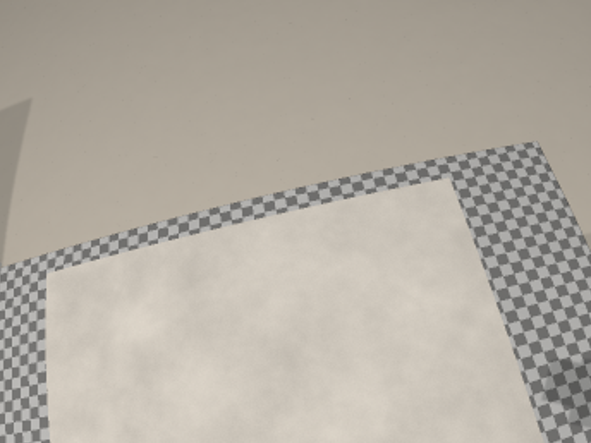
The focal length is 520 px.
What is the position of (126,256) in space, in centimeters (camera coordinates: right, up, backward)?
(-13.5, -2.6, -40.4)

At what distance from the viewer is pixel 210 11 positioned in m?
1.974

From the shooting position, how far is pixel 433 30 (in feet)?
5.750

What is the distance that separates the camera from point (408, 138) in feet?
4.954

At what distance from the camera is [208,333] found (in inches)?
14.22

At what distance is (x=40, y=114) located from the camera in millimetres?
1828

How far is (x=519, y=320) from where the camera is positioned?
33.2 centimetres

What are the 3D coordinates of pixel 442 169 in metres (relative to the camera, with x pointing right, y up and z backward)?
(0.116, 0.043, -0.404)

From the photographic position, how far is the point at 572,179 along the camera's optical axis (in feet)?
4.478

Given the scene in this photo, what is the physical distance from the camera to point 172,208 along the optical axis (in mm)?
1500

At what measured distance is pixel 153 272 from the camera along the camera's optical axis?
0.393 m
